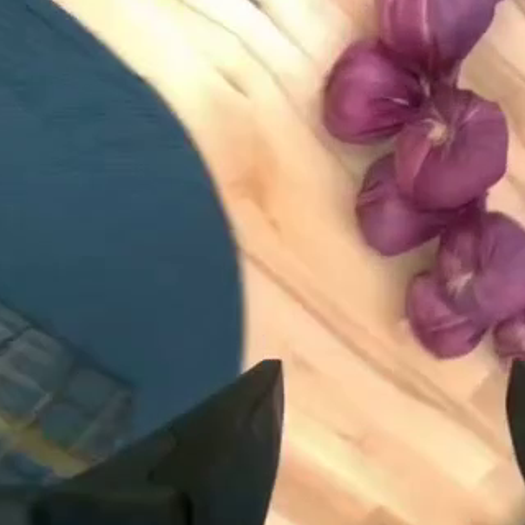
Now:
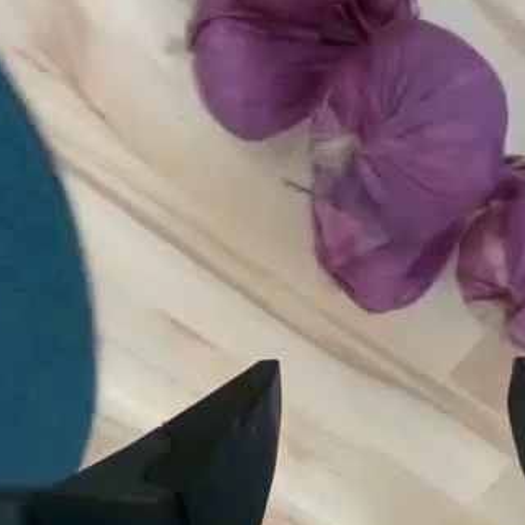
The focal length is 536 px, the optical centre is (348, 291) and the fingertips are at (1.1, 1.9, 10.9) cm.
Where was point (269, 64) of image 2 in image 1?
[420, 227]
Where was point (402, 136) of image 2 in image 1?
[497, 275]
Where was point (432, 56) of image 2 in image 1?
[510, 234]
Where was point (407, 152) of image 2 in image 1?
[498, 282]
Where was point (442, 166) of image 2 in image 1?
[514, 291]
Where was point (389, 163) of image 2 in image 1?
[490, 289]
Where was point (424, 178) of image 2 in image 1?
[503, 296]
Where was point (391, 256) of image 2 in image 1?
[465, 329]
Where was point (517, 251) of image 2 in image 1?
out of view
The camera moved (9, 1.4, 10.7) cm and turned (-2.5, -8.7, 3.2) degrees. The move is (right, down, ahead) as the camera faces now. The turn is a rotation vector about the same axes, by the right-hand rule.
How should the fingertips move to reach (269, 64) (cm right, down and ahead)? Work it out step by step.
Same point in image 1: (420, 227)
Lens distortion: small
With the camera's turn undone = (420, 227) rotated by (2.5, 8.7, -3.2) degrees = (501, 194)
Shift in x = 501 - 269 = 232 px
Pixels from centre = 501 - 348 = 153 px
Depth = (focal length * move right - pixels from centre * move ahead) / shift = (536 * 9 - 153 * 10.7) / 232 = (4824 - 1637.1) / 232 = 3186.9 / 232 = 13.7 cm
Right of the camera = (x - centre x) * depth / focal length = (269 - 348) * 13.7 / 536 = -2.0 cm
Down from the camera = (y - centre y) * depth / focal length = (64 - 291) * 13.7 / 536 = -5.8 cm
Offset = (right, down, depth) - fingertips = (-2.0, -5.8, 13.7) - (1.1, 1.9, 10.9) = (-3.1, -7.7, 2.8) cm
If I closed now, would that point be between the fingertips? no
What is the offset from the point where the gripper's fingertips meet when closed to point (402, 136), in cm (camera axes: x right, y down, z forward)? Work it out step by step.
Same point in image 1: (497, 275)
Lens distortion: small
With the camera's turn undone = (497, 275) rotated by (2.5, 8.7, -3.2) degrees = (588, 239)
Shift in x = 588 - 402 = 186 px
Pixels from centre = 588 - 348 = 240 px
Depth = (focal length * move right - pixels from centre * move ahead) / shift = (536 * 9 - 240 * 10.7) / 186 = (4824 - 2568) / 186 = 2256 / 186 = 12.1 cm
Right of the camera = (x - centre x) * depth / focal length = (402 - 348) * 12.1 / 536 = 1.2 cm
Down from the camera = (y - centre y) * depth / focal length = (136 - 291) * 12.1 / 536 = -3.5 cm
Offset = (right, down, depth) - fingertips = (1.2, -3.5, 12.1) - (1.1, 1.9, 10.9) = (0.1, -5.4, 1.2) cm
If I closed now, would that point be between the fingertips? no
